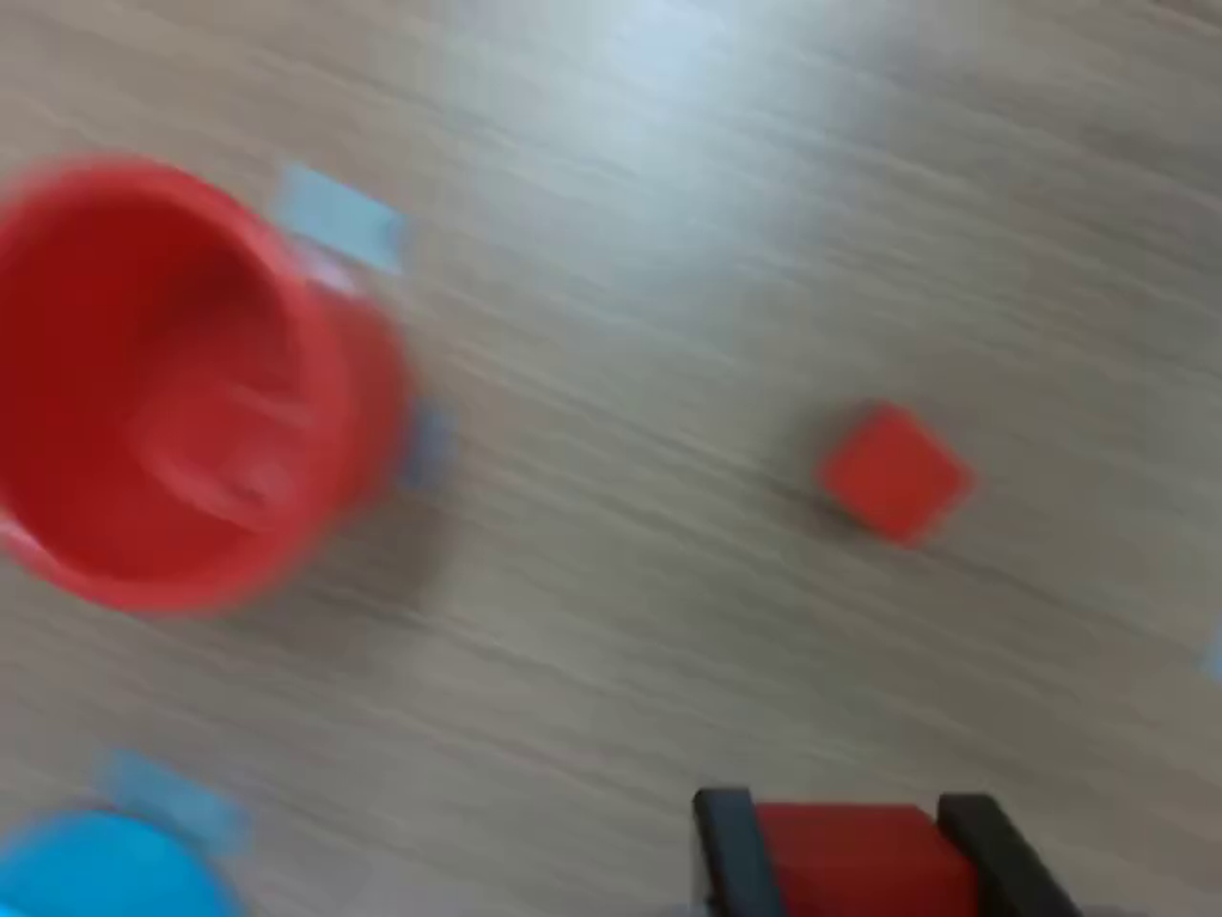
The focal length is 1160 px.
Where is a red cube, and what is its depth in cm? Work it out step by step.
Position in the image: (892, 476)
Edge pixels: (855, 517), (933, 436)
Size in pixels = sqrt((933 - 855)^2 + (517 - 436)^2) = 112 px
Physical size ≈ 2.6 cm
Depth = focal length * physical size / size in pixels = 1160 * 2.6 / 112 = 26.9 cm
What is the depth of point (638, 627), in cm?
31.8
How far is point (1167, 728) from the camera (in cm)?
29.9
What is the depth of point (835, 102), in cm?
29.5
